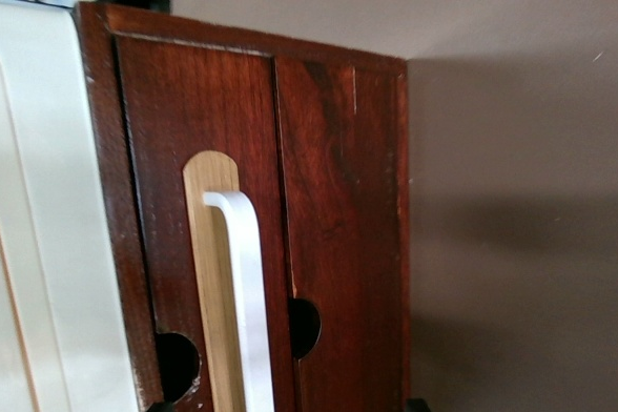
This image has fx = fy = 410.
does the gripper need to shift right to line up with the pale wood strip
Return a boolean.
=> False
Moving forward 5in along where it's aimed, does the hand stay short of the pale wood strip? Return a boolean.
=> False
Looking at the wrist feed, should the fingers be moved up or down to point at the pale wood strip? Tell me briefly.
=> The answer is up.
